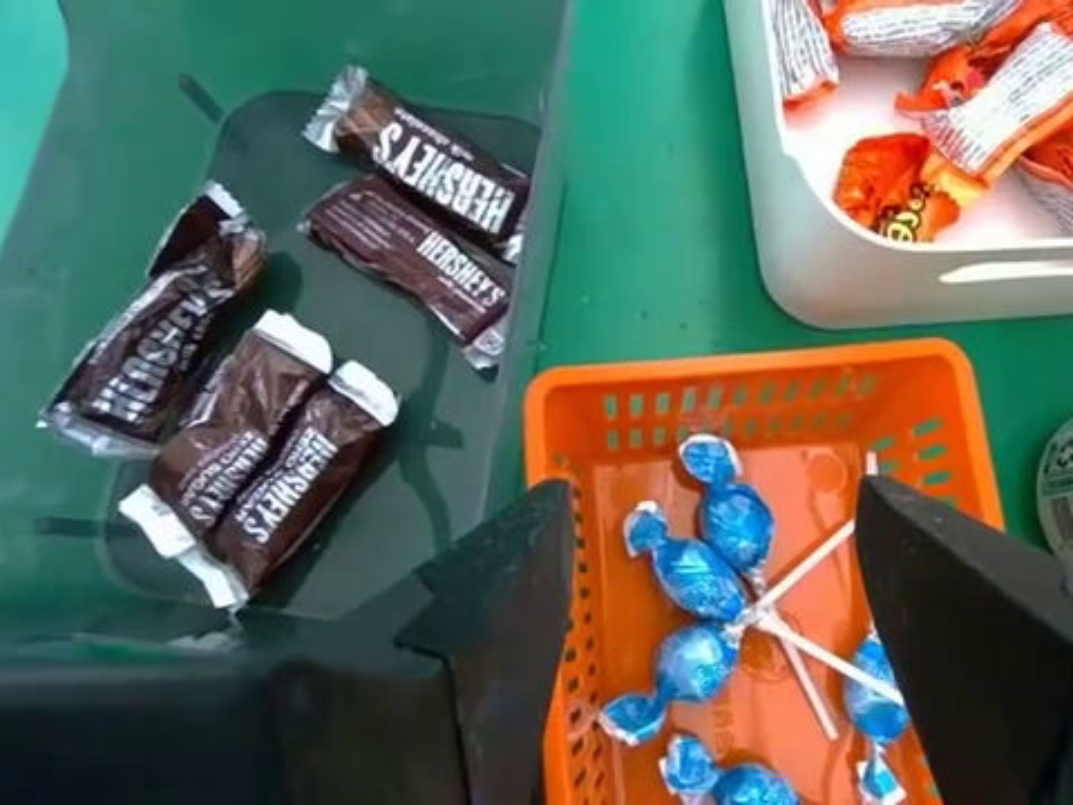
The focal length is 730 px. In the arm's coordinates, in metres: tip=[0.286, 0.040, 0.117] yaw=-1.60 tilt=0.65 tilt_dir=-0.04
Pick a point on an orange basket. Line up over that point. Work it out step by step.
Orange basket: at (810, 405)
Spot straight below the gripper: (673, 566)
Offset right in the picture ≈ 0.038 m
Offset up in the picture ≈ 0.043 m
Picture right, in the arm's axes = (cos(yaw), sin(yaw)) = (cos(-1.60), sin(-1.60)) = (-0.029, -1.000)
Picture up, in the arm's axes = (-sin(yaw), cos(yaw)) = (1.000, -0.029)
Move = offset right · picture right + offset up · picture up = 0.038 · (-0.029, -1.000) + 0.043 · (1.000, -0.029) = (0.042, -0.039) m
New position = tip + move = (0.286, 0.040) + (0.042, -0.039) = (0.328, 0.001) m
Distance to move = √(0.042² + (-0.039)²) = 0.057 m
Lined up already (within 0.02 m)? 0.057 ≥ 0.02, so no
